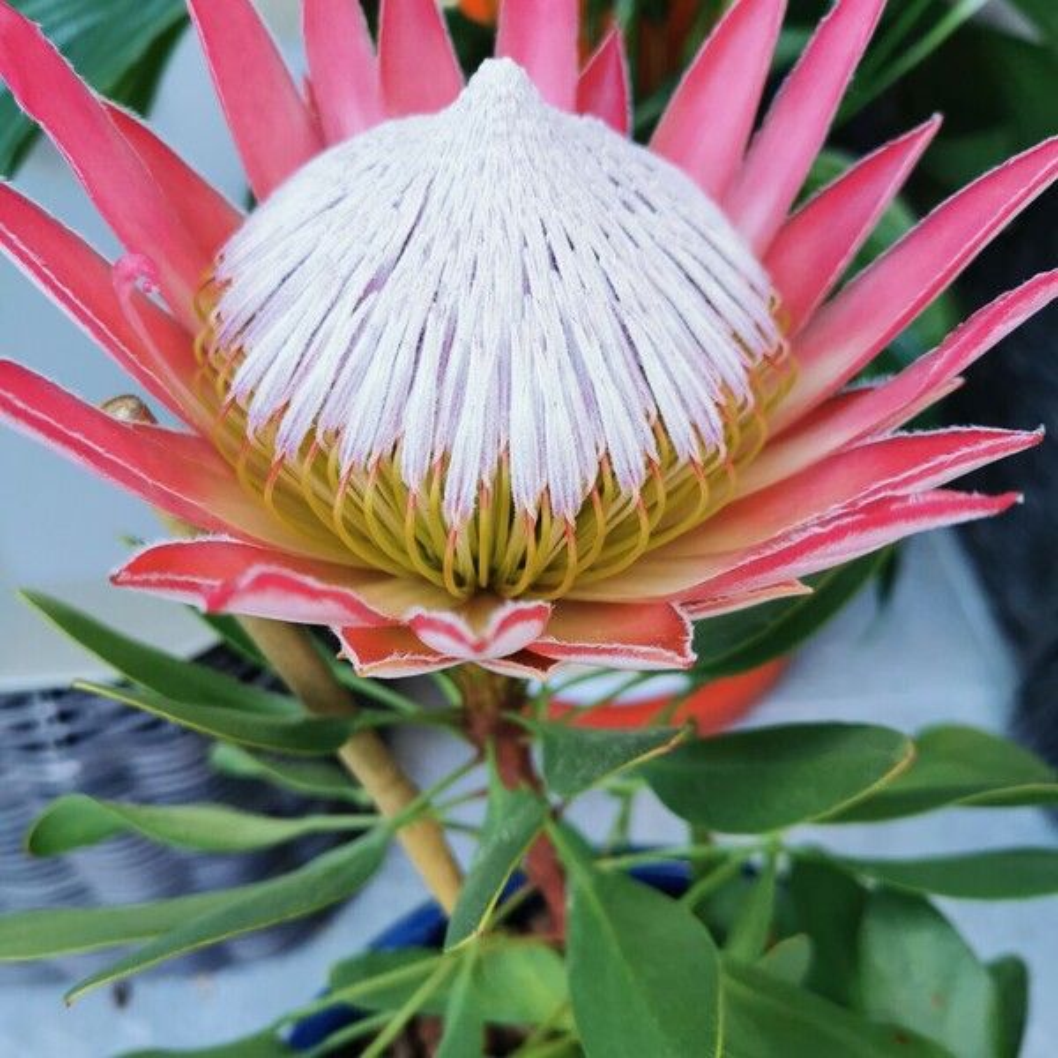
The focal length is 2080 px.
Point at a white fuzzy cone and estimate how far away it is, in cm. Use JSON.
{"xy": [494, 304], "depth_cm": 28.8}
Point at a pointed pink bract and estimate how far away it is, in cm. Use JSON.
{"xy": [840, 224], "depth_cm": 32.6}
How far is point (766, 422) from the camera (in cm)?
31.5
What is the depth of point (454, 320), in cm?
29.0
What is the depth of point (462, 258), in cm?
28.9
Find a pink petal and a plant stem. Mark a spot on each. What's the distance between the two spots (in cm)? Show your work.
Pink petal: pixel (850, 485), depth ≈ 29.3 cm
Plant stem: pixel (334, 702), depth ≈ 33.7 cm
Offset in the image plane ≈ 8.4 cm
Depth offset = 33.7 − 29.3 = 4.4 cm
Straight-line distance = √(offset in the image plane² + depth offset²) = √(8.4² + 4.4²) = 9.5 cm
